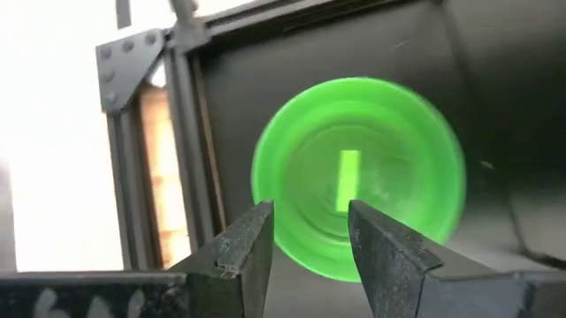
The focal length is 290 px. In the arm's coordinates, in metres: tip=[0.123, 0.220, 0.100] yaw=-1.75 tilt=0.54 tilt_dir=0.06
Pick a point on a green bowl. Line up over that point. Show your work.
Green bowl: pixel (393, 168)
Where the gripper would land: (320, 212)
Offset right in the image ≈ 0.054 m
Offset up in the image ≈ 0.030 m
Image right, in the arm's axes = (cos(yaw), sin(yaw)) = (cos(-1.75), sin(-1.75)) = (-0.178, -0.984)
Image up, in the arm's axes = (-sin(yaw), cos(yaw)) = (0.984, -0.178)
Move = offset right * image right + offset up * image up = 0.054 * (-0.178, -0.984) + 0.030 * (0.984, -0.178) = (0.020, -0.058) m
Goal = tip + move = (0.123, 0.220) + (0.020, -0.058) = (0.143, 0.162) m
Distance to move = sqrt(0.020^2 + (-0.058)^2) = 0.061 m
Lined up before moving (within 0.02 m)? 0.061 >= 0.02, so no
